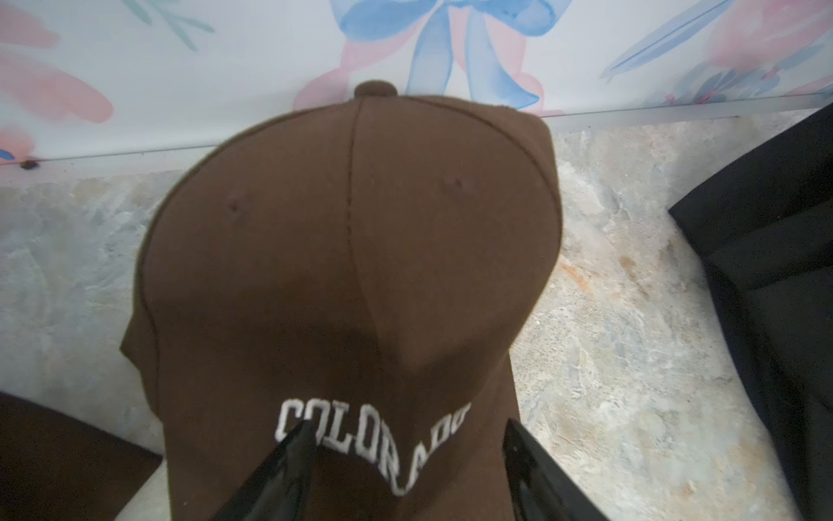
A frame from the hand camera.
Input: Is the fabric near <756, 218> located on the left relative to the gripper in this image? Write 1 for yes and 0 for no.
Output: 0
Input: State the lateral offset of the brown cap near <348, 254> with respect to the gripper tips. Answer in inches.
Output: 0.6 in left
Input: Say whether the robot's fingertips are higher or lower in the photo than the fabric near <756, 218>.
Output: Lower
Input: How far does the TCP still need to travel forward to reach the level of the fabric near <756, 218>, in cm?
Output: About 11.2 cm
